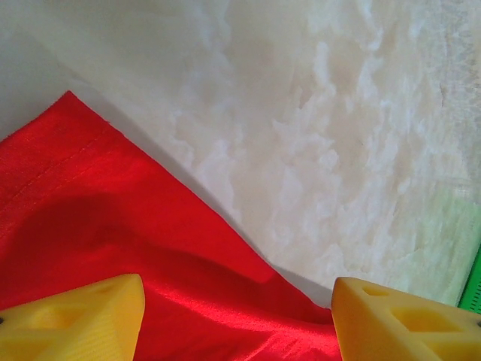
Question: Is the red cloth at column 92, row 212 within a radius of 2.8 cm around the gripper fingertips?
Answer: No

